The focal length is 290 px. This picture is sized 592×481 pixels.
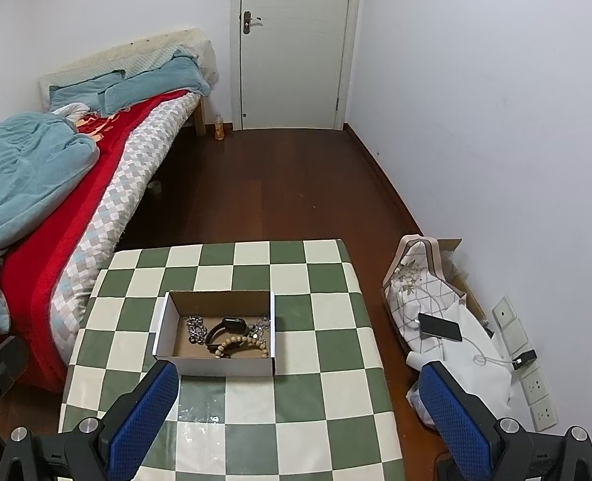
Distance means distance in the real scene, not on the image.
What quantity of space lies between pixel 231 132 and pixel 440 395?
2494 millimetres

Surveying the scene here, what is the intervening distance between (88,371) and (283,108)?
2299 mm

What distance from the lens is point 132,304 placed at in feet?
1.635

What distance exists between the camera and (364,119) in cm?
195.4

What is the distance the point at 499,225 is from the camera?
2.558 feet

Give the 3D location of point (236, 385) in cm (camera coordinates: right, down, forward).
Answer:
(-9.3, 22.2, 40.1)

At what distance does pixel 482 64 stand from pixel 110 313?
131.5 centimetres

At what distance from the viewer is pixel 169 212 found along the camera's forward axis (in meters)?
1.444

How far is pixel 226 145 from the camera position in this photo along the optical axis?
2088mm

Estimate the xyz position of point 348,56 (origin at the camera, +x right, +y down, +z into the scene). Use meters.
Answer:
(0.403, -1.494, 1.958)

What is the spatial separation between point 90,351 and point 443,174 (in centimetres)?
130.7

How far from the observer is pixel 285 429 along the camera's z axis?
35.4 cm

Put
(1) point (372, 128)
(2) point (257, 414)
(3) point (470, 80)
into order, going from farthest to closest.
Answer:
(1) point (372, 128)
(3) point (470, 80)
(2) point (257, 414)

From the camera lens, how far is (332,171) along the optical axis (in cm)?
184.5

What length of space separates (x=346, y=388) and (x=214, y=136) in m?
2.278

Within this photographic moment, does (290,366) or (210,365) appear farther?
(290,366)

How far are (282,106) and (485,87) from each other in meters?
1.754

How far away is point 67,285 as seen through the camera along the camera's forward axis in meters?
0.496

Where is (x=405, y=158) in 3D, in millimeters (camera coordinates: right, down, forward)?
(573, -447, 1423)

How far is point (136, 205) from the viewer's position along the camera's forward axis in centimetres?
84.0

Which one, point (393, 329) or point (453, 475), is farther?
point (393, 329)

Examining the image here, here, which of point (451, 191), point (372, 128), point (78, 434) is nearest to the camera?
point (78, 434)
